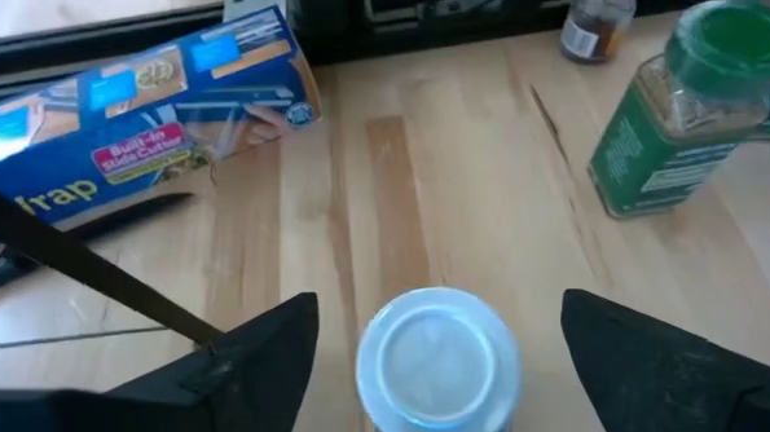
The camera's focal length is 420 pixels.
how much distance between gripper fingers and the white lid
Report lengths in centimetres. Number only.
2
